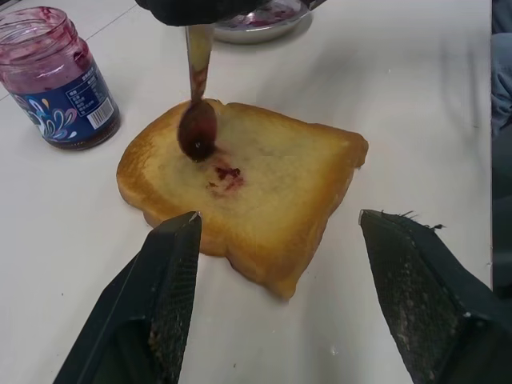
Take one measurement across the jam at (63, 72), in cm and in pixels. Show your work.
Real size: about 5.3 cm
Edges: (13, 97), (93, 58)
Size in pixels = sqrt((93 - 13)^2 + (97 - 58)^2) = 89 px
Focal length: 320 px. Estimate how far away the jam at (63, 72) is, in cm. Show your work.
Distance from the camera = focal length * real size / size in pixels = 320 * 5.3 / 89 = 19.1 cm
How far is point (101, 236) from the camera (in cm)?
18.6
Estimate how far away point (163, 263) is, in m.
0.070
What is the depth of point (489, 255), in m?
0.163
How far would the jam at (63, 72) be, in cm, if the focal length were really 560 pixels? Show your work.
Distance from the camera = focal length * real size / size in pixels = 560 * 5.3 / 89 = 33.3 cm
